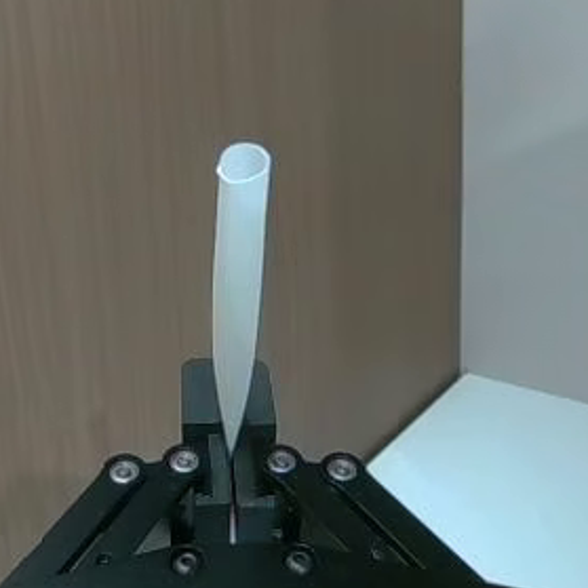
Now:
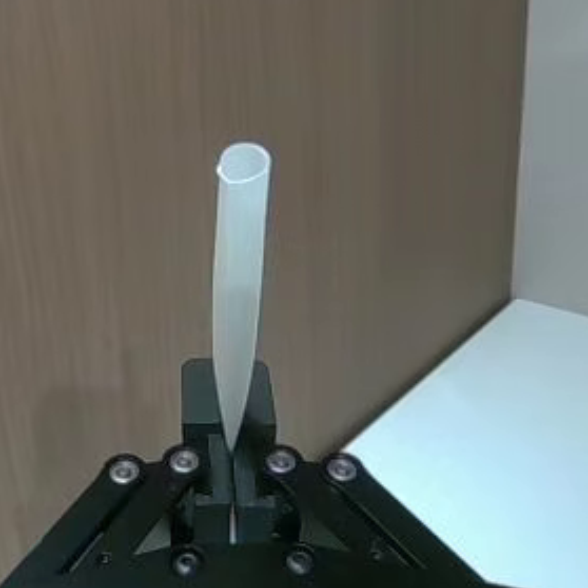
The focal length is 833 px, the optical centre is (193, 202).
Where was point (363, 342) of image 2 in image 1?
[324, 418]
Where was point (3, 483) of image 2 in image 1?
[10, 554]
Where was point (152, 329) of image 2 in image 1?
[137, 413]
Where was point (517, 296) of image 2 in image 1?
[466, 371]
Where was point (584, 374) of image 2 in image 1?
[528, 442]
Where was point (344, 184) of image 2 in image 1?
[303, 277]
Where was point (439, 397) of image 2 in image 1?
[396, 467]
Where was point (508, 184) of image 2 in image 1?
[453, 268]
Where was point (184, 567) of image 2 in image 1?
on the gripper
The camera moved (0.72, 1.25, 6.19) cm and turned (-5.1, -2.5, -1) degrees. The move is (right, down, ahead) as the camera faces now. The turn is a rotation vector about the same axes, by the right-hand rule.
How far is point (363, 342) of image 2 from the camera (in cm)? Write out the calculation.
Match in image 1: (324, 418)
Lens distortion: small
Without the rotation = (324, 418) rotated by (5.1, 2.5, 1) degrees = (356, 344)
Shift in x = 356 - 363 = -7 px, too small to triangulate
Depth ≈ 55.5 cm
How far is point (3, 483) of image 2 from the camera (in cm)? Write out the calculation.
Match in image 1: (10, 554)
Lens distortion: small
Without the rotation = (10, 554) rotated by (5.1, 2.5, 1) degrees = (48, 464)
Shift in x = 48 - 3 = 45 px
Pixels from centre = 48 - 193 = -145 px
Depth = (focal length * move right - pixels from centre * move ahead) / shift = (833 * 0.72 - (-145) * 6.19) / 45 = (599.76 - (-897.55)) / 45 = 1497.31 / 45 = 33.3 cm
